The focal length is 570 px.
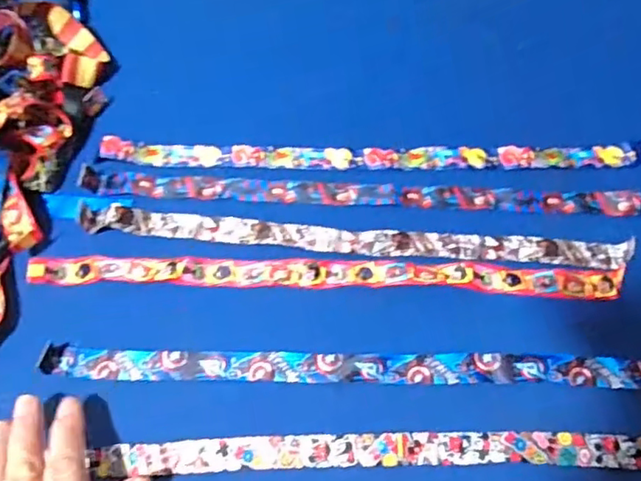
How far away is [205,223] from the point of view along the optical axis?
0.445m

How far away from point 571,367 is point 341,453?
0.166m

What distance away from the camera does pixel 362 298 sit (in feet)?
1.372

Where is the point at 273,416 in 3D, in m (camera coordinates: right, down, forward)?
(-0.032, 0.117, 0.383)

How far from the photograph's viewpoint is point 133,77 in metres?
0.672

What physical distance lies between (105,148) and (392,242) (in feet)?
0.797

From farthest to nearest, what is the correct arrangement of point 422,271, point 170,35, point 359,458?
point 170,35
point 422,271
point 359,458

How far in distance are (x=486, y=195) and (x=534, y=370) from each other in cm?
13.9

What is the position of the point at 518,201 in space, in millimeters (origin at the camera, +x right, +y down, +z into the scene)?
(154, -31, 446)

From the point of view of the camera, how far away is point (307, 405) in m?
0.384

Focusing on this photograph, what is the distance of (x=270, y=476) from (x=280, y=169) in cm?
23.0

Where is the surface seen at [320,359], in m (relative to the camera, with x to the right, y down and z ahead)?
(0.000, 0.082, 0.396)

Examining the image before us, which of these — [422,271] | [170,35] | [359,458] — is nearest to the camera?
[359,458]

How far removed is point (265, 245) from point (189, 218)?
66mm

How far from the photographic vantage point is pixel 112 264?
1.413ft

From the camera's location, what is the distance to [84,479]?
0.337 m

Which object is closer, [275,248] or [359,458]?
[359,458]

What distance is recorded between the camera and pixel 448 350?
418mm

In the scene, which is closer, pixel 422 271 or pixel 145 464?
pixel 145 464

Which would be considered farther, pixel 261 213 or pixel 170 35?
pixel 170 35

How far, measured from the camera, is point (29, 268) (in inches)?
16.76

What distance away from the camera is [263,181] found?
0.460 m

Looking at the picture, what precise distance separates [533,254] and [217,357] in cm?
24.2
